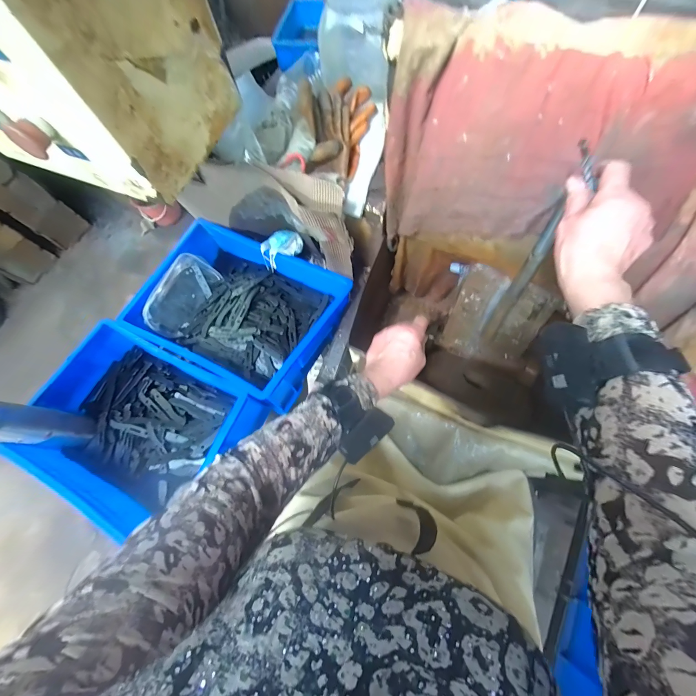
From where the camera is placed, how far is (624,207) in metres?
0.29

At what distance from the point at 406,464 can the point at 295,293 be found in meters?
0.45

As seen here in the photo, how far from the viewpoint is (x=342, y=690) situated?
16.0 cm

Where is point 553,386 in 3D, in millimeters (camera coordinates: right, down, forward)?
(175, 33, 261)

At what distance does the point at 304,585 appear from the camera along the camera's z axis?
209mm

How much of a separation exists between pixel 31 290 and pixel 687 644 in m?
2.38

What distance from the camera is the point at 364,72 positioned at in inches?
22.36

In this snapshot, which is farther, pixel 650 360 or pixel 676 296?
pixel 676 296

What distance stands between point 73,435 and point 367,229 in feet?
2.36

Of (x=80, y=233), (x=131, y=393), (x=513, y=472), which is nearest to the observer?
(x=513, y=472)

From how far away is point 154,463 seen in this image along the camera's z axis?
633 mm

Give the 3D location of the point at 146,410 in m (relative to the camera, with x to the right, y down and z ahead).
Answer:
(-0.443, 0.138, 0.675)

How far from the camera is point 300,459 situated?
327mm

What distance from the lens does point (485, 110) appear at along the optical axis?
0.38 metres

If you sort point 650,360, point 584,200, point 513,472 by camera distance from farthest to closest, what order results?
point 513,472, point 584,200, point 650,360

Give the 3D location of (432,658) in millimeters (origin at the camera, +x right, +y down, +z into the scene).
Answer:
(50, 185, 183)

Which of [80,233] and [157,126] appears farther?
[80,233]

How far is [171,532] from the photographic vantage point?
0.738 feet

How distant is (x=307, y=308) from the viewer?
0.71m

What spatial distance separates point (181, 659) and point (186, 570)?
54 millimetres

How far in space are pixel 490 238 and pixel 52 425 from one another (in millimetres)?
857

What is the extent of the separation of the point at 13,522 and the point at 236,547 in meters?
1.81
